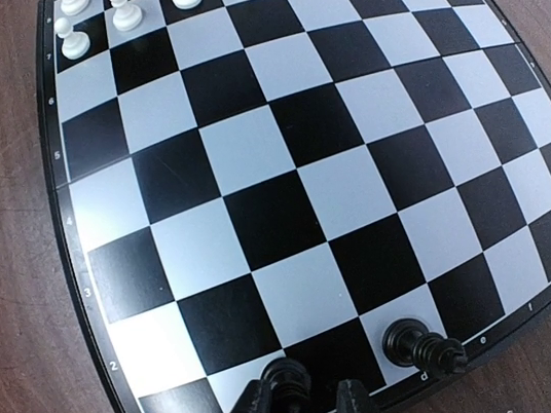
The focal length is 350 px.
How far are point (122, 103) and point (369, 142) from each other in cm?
11.2

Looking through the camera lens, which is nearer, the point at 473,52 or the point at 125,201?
the point at 125,201

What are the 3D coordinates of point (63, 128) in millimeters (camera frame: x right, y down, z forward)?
(-102, -37, 143)

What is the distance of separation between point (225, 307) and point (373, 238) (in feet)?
0.207

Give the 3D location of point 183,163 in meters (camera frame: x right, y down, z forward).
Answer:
(-0.038, -0.017, 0.139)

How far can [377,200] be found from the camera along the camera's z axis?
0.449 ft

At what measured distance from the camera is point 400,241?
0.437 feet

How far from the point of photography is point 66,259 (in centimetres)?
13.1

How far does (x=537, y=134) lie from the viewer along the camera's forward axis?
0.147 metres

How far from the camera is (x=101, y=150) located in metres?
0.141

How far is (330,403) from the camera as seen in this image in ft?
0.391

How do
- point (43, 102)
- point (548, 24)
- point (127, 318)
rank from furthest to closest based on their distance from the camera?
1. point (548, 24)
2. point (43, 102)
3. point (127, 318)

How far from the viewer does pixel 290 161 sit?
14.0 centimetres

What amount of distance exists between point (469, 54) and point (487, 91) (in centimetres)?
2.4

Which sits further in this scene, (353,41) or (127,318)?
(353,41)

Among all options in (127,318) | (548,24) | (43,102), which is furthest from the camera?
(548,24)

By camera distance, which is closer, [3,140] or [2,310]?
[2,310]

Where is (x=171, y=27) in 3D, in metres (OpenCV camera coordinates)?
(-0.054, -0.090, 0.155)

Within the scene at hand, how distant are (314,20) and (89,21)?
4.85 inches

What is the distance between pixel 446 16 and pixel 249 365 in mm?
203

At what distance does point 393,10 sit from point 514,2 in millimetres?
133

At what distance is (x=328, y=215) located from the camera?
0.444 feet

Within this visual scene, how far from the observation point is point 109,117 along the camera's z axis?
0.144 meters
